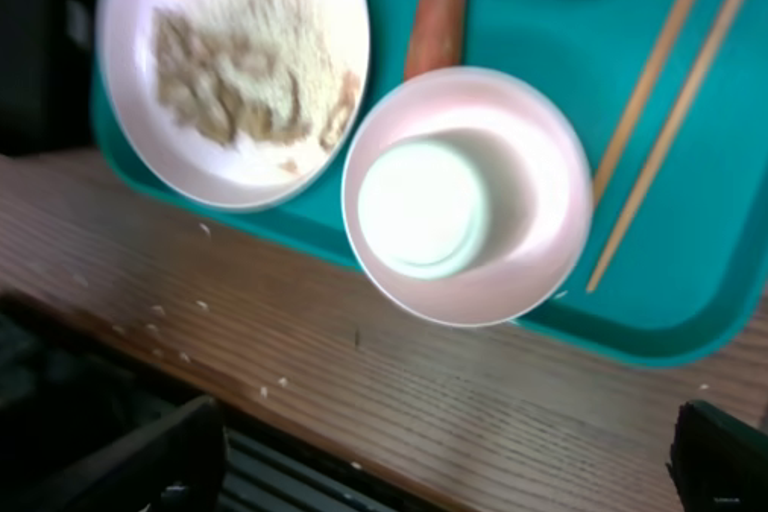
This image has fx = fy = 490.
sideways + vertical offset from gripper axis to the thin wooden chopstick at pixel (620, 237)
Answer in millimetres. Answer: right by 89 mm, then down by 32 mm
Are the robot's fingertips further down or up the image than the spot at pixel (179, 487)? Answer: up
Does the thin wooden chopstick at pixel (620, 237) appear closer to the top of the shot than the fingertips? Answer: yes
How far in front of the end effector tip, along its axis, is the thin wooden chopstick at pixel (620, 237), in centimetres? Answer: 16.5 cm
